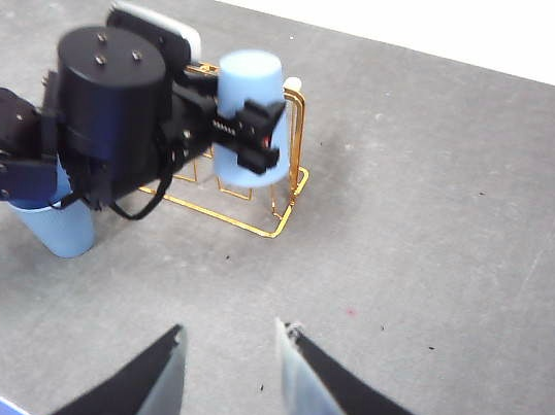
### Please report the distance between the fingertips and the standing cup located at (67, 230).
44.1 cm.

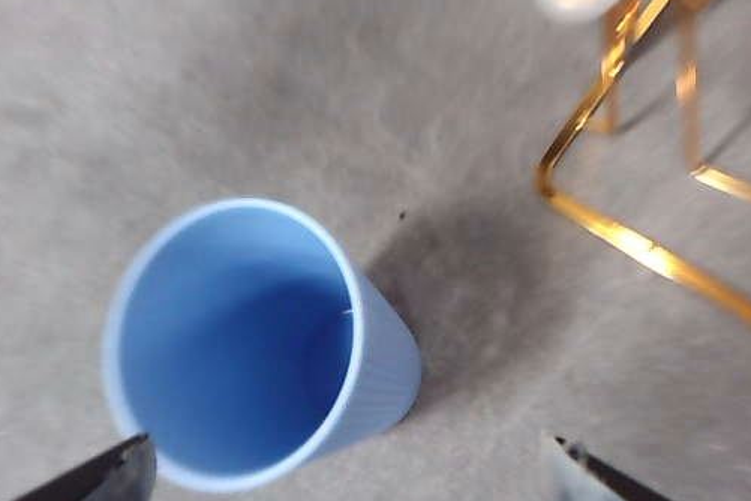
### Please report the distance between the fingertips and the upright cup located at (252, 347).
15.1 cm.

